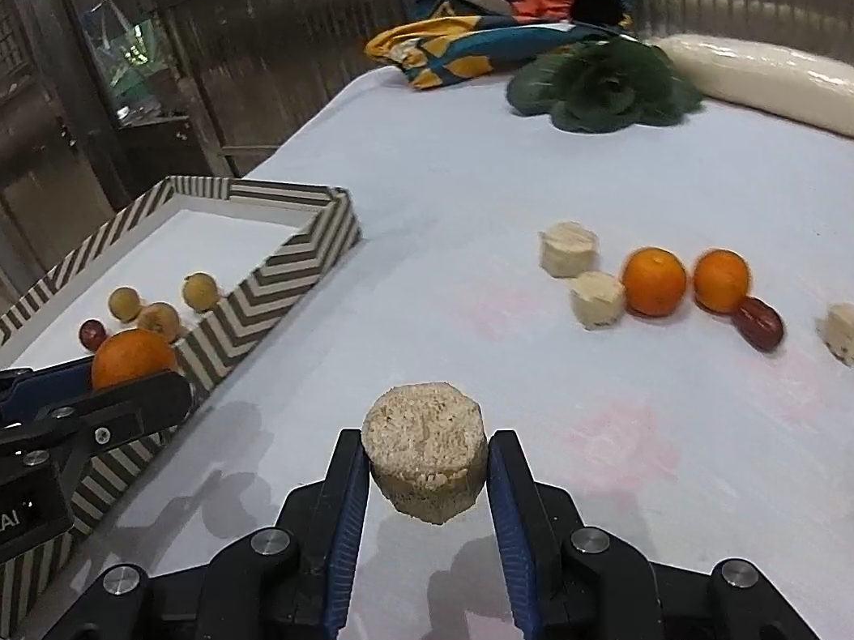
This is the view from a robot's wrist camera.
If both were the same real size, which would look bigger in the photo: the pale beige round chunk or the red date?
the pale beige round chunk
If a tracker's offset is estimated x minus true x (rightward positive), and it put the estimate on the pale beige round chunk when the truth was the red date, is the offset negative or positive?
negative
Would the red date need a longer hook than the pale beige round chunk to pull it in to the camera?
yes
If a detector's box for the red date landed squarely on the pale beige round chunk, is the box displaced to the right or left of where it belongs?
left
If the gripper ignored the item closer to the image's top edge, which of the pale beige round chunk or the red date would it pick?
the pale beige round chunk
